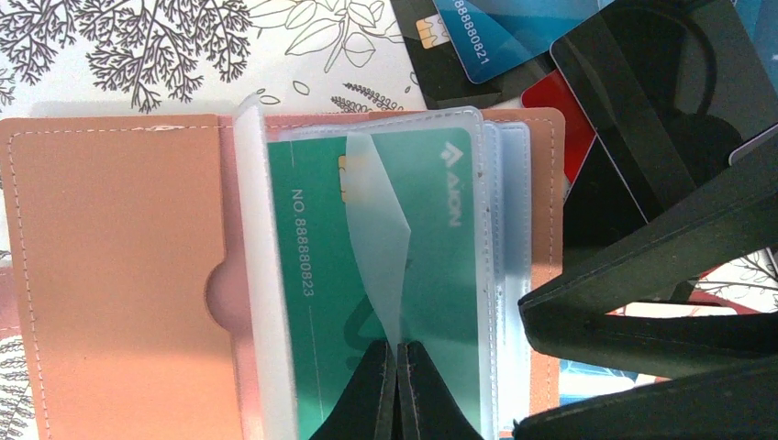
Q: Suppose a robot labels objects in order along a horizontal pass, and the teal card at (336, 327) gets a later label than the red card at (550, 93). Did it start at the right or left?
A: right
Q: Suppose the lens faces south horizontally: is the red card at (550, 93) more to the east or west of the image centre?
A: west
